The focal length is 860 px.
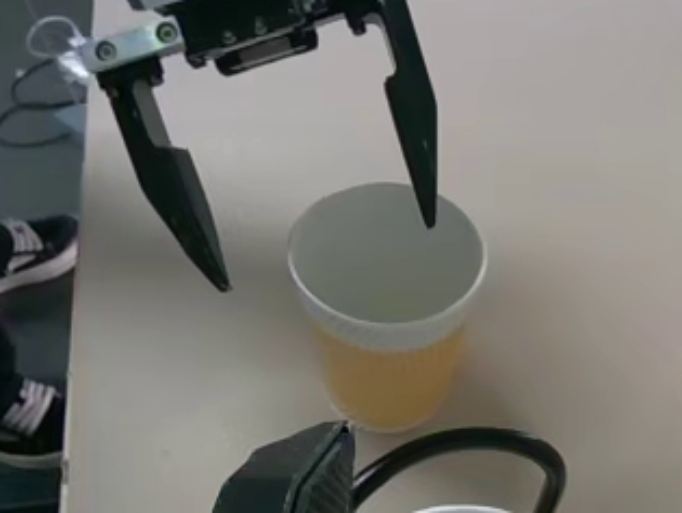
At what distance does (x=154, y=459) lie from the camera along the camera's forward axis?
355mm

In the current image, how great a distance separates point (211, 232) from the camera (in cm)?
30.5

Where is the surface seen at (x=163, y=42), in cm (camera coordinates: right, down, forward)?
(-5.2, -6.3, 27.1)

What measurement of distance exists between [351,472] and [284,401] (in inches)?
10.88

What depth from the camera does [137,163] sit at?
28.6 cm

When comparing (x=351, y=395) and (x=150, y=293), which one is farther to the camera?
(x=150, y=293)

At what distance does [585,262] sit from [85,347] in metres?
0.239

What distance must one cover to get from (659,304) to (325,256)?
6.83 inches

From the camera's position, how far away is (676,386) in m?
0.368

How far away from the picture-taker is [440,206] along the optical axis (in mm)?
333

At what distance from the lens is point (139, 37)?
0.888ft

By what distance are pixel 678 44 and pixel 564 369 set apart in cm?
29.2

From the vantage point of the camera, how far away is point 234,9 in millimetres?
269

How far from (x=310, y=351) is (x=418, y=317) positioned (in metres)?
0.060

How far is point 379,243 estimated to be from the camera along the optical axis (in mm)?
344

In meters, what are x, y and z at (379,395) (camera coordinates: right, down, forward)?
(0.016, 0.054, 0.331)

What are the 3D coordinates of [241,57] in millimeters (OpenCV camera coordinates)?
(-31, -63, 287)

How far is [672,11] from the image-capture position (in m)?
0.584

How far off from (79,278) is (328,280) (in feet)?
0.476
